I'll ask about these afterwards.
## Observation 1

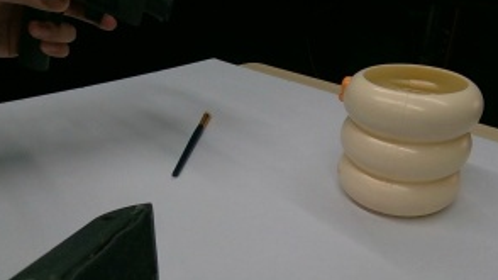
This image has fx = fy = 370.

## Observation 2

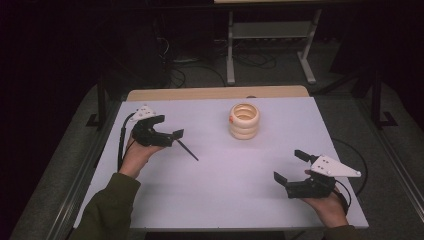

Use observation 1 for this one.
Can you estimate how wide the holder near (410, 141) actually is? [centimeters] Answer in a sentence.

Edge to edge, the holder near (410, 141) spans 9.6 cm.

